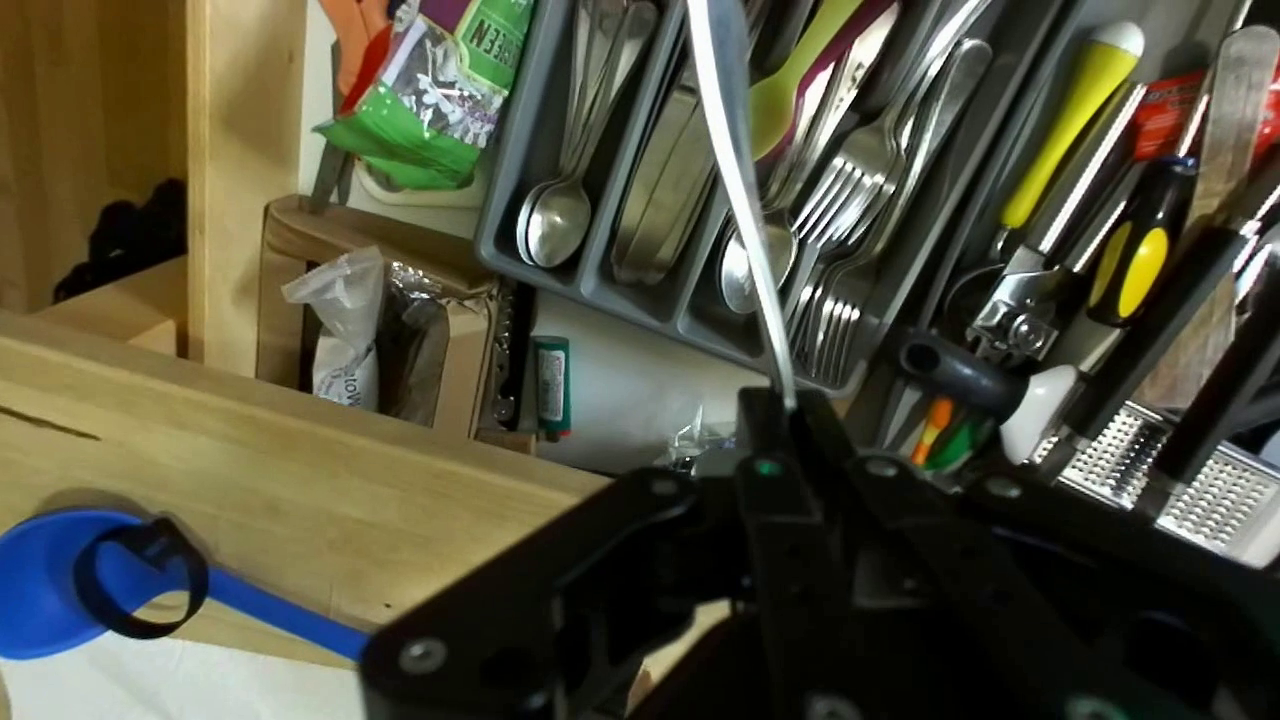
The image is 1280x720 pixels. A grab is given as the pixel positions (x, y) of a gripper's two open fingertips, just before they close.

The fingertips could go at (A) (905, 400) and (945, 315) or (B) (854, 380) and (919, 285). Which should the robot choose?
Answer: A

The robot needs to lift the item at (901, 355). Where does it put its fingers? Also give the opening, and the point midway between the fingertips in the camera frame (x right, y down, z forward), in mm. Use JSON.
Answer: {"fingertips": [[919, 407], [966, 329]], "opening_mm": 53, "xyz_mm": [175, 3, 433]}

